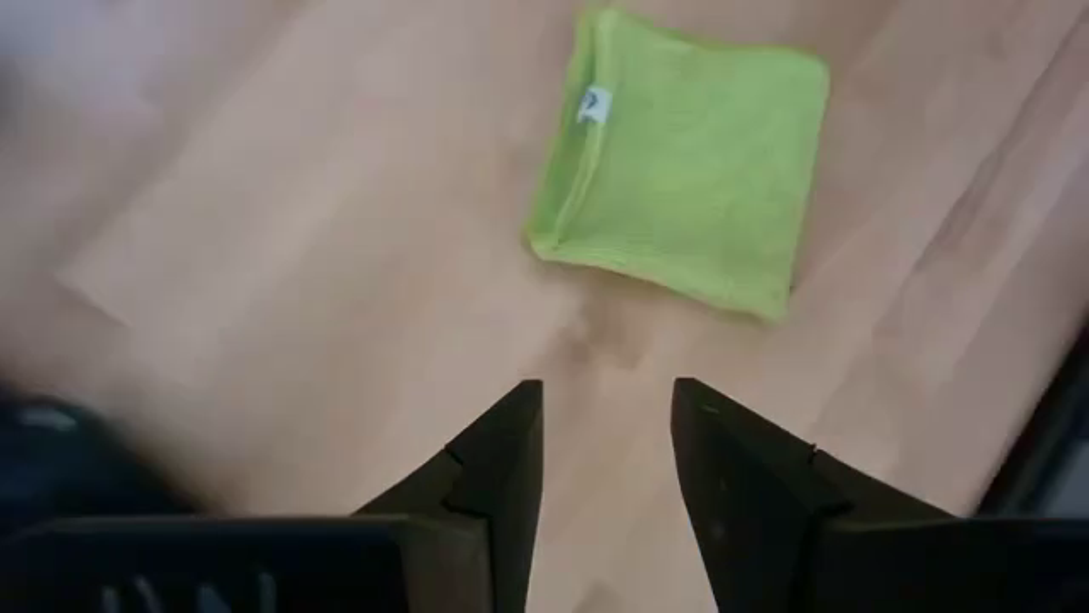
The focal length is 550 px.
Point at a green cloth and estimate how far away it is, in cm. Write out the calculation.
Position in the image: (674, 189)
Endpoints: (561, 128), (806, 191)
Size in pixels = √((806 − 561)² + (191 − 128)²) = 253 px
True size ≈ 14.5 cm
Distance = focal length × true size ÷ size in pixels = 550 × 14.5 ÷ 253 = 31.5 cm
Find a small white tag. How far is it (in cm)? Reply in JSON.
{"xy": [596, 104], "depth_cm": 30.4}
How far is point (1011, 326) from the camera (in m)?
0.304
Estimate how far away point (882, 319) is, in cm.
30.4
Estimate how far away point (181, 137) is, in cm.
31.2
